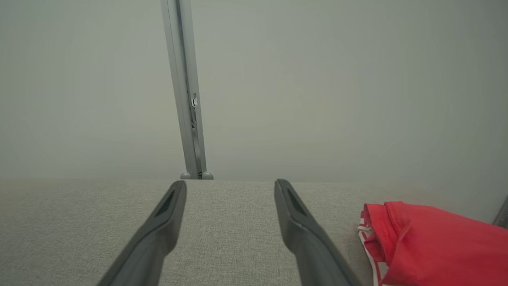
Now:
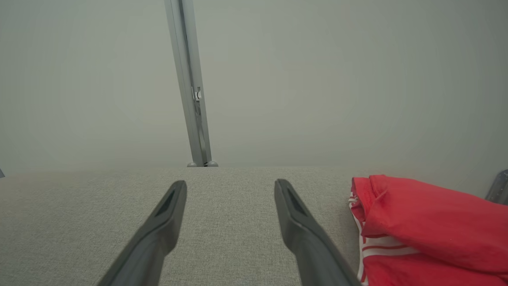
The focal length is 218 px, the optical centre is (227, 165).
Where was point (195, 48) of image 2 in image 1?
[192, 52]
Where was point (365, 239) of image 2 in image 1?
[383, 285]
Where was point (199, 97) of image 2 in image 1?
[194, 104]
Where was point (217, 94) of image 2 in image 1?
[214, 101]
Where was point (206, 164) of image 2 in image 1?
[200, 173]
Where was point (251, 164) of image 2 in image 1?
[248, 175]
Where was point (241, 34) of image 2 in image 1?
[241, 38]
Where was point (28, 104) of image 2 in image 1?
[15, 105]
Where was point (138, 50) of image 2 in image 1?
[132, 52]
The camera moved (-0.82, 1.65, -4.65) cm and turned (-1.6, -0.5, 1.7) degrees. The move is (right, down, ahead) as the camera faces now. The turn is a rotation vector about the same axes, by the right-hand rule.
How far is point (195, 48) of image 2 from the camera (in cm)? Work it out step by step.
In image 1: (192, 52)
Lens distortion: small
With the camera's turn undone = (192, 52) rotated by (1.6, 0.5, -1.7) degrees = (190, 45)
Shift in x = 190 - 195 = -5 px, too small to triangulate
Depth ≈ 66.1 cm
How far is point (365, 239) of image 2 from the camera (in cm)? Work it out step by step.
In image 1: (383, 285)
Lens distortion: small
With the camera's turn undone = (383, 285) rotated by (1.6, 0.5, -1.7) degrees = (387, 273)
Shift in y = 273 - 239 = 34 px
Pixels from centre = 273 - 165 = 108 px
Depth = (focal length · move down - pixels from centre · move ahead) / shift = (218 · 1.65 - 108 · (-4.65)) / 34 = (359.7 - (-502.2)) / 34 = 861.9 / 34 = 25.3 cm
